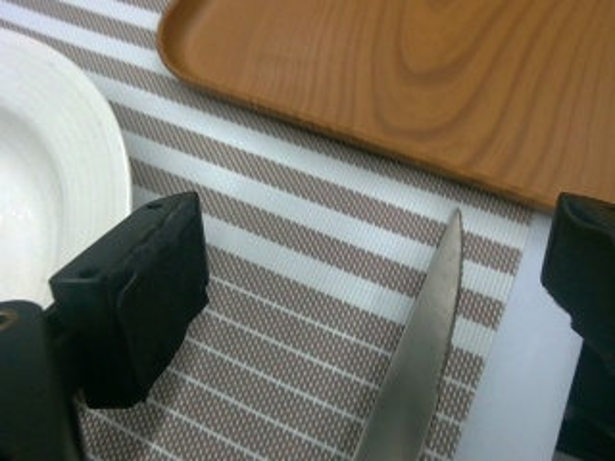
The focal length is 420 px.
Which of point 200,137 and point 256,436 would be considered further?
point 200,137

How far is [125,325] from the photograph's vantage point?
0.233 ft

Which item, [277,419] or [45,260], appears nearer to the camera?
[277,419]

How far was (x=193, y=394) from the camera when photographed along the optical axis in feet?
0.522

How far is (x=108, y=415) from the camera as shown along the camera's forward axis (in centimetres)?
16.1

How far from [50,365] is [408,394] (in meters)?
0.114

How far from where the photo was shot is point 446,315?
0.487ft

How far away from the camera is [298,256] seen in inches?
6.74

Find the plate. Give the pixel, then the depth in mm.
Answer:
[6,162], 198 mm

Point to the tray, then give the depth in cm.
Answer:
(516, 87), 18.1 cm

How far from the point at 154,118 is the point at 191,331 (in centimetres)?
10.4

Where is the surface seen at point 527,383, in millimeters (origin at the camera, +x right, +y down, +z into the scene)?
(79, 55, 143)

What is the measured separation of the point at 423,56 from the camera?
192 mm

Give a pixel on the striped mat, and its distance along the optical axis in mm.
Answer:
[304,287], 167 mm

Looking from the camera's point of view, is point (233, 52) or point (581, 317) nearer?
point (581, 317)

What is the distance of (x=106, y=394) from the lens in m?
0.073

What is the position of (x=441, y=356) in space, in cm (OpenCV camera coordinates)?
(4.7, 4.5, 14.4)

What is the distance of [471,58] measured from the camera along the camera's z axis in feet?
0.619

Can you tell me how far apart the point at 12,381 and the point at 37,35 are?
0.789ft

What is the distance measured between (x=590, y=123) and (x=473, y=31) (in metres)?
0.070
